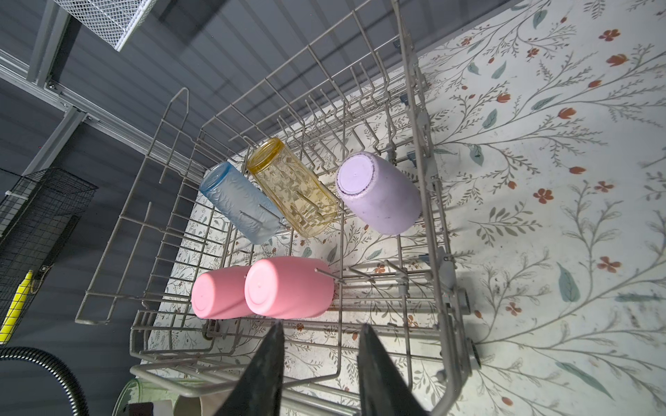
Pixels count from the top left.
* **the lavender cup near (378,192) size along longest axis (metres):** 0.112
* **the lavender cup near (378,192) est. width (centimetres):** 6.5
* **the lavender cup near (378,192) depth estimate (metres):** 0.237
